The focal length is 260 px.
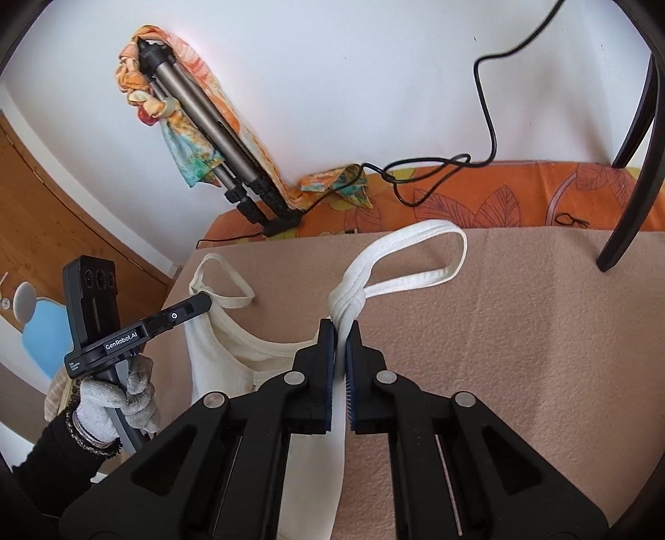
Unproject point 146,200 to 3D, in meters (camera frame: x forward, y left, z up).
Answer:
(0.636, 0.595, 0.196)

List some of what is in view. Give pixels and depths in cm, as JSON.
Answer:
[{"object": "orange patterned cover", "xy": [499, 195], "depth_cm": 18.5}]

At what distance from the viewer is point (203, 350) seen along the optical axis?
194mm

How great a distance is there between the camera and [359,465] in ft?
0.416

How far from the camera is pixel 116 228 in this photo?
42.77 inches

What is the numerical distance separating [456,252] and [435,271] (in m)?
0.023

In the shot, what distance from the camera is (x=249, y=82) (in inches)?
8.59

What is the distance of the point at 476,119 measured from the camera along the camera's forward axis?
180mm

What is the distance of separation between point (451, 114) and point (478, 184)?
70mm

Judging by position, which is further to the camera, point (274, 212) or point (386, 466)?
point (274, 212)

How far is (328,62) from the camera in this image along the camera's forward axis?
181mm

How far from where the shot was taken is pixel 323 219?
29.2 cm

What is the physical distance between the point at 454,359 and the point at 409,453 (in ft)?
0.360

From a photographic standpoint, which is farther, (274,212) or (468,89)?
(274,212)

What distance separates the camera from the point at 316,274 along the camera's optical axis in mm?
246

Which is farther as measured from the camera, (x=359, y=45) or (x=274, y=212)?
(x=274, y=212)

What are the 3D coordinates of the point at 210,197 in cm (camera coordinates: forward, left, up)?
(48.1, 25.9, 13.7)

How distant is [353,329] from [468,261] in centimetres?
11.3
